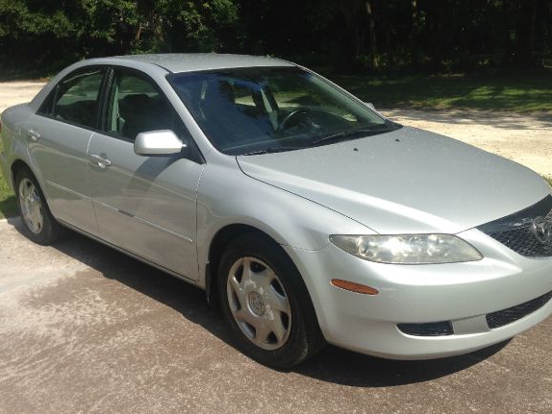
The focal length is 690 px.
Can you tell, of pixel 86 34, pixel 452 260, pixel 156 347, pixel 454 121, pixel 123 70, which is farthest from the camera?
pixel 86 34

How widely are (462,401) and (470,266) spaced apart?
695 millimetres

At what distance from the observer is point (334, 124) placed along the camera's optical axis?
4.61 m

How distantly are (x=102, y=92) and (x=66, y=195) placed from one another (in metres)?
0.84

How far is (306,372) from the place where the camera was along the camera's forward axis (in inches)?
145

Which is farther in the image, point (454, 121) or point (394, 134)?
point (454, 121)

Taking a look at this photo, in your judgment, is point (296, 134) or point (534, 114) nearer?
point (296, 134)

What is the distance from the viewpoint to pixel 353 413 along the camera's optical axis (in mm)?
3271

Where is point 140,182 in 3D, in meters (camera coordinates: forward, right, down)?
(4.36, -0.86, -0.16)

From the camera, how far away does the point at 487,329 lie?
3273 millimetres

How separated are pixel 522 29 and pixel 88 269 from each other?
2115 cm

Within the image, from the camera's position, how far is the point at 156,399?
3.48 m

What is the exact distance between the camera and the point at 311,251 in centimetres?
330

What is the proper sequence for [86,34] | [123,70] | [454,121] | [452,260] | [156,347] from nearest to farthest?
[452,260] < [156,347] < [123,70] < [454,121] < [86,34]

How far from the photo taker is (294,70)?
5206mm

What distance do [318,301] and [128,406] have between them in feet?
3.60

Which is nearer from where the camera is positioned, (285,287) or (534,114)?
(285,287)

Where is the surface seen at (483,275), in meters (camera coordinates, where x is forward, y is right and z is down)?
(3.17, 0.96, 0.32)

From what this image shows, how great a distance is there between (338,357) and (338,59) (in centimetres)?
2466

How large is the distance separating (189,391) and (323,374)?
0.71m

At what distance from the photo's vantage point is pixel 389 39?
1101 inches

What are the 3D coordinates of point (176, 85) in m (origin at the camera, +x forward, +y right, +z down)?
(4.44, -0.64, -0.79)

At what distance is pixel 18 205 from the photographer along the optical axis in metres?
6.21
